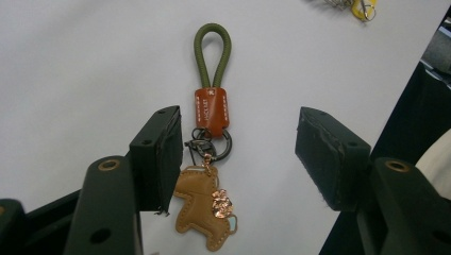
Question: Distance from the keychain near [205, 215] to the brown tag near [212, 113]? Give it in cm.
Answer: Roughly 7.4 cm.

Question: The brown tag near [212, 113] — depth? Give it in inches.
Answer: Roughly 7.0 in.

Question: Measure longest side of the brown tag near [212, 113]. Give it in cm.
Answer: Roughly 3.9 cm.

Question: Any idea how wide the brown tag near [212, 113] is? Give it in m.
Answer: Roughly 0.024 m.

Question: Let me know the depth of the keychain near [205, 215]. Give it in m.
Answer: Roughly 0.156 m.

